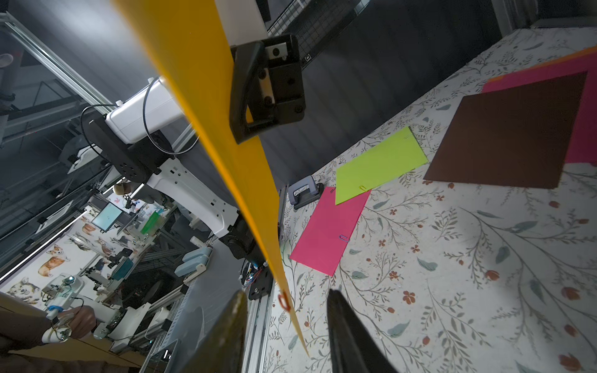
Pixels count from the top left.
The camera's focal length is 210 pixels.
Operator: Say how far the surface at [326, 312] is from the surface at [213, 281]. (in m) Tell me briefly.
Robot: My estimate is 0.498 meters.
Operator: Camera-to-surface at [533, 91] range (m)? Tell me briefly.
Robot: About 0.341 meters from the camera.
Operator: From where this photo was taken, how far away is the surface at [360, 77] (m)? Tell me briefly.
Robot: About 0.607 meters.
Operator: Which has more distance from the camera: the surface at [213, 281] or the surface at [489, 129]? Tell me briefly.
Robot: I think the surface at [213, 281].
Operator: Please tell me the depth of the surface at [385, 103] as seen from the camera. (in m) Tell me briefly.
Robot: It's about 0.636 meters away.
